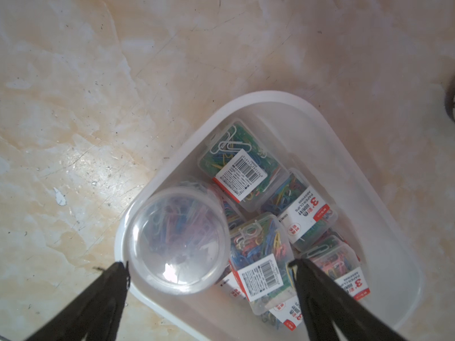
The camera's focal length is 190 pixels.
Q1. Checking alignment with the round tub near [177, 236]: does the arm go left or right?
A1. left

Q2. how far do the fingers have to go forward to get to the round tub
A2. 20 millimetres

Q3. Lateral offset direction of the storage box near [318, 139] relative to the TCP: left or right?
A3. right

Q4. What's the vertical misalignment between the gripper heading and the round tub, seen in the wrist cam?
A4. 4 millimetres up

